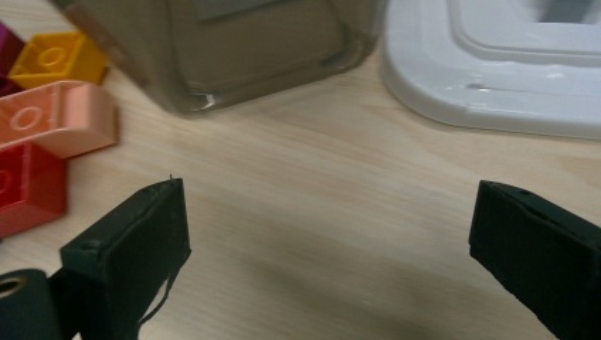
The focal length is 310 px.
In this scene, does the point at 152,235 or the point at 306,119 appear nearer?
the point at 152,235

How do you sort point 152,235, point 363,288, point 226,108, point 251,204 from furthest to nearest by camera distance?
point 226,108, point 251,204, point 363,288, point 152,235

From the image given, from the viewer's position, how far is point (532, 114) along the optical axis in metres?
0.134

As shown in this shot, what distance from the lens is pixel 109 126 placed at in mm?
156

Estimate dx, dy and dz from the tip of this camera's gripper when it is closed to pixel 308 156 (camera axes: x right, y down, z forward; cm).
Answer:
(-0.5, -1.3, 3.3)

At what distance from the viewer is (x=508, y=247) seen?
75mm

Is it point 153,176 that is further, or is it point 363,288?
point 153,176

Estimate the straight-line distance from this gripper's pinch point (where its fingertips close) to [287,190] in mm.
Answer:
30

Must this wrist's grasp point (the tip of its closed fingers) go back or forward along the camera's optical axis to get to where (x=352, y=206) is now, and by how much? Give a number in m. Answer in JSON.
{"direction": "forward", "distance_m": 0.020}

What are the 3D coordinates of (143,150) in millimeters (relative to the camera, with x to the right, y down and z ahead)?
(-79, -10, 156)

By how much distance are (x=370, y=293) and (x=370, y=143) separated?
0.066 metres

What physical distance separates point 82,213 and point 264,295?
96 millimetres

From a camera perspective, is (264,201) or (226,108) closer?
(264,201)

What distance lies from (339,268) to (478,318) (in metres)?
0.052

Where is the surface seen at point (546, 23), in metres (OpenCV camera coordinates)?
(0.125, -0.074, 0.155)

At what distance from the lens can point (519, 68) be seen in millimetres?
148

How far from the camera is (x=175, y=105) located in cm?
15.9

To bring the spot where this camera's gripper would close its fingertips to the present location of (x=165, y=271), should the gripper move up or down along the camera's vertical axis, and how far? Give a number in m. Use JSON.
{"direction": "down", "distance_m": 0.018}

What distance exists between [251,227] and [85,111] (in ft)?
0.322

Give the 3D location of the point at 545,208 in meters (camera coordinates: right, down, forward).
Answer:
(0.055, 0.009, 0.069)

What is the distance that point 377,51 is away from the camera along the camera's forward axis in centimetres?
17.0

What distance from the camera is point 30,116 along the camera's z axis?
149 mm

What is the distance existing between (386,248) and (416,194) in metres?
0.027

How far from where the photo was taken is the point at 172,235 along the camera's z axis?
77mm

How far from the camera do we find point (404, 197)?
0.132 m

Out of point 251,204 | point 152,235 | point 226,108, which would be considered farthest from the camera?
point 226,108

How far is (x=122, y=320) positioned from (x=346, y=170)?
0.102 m
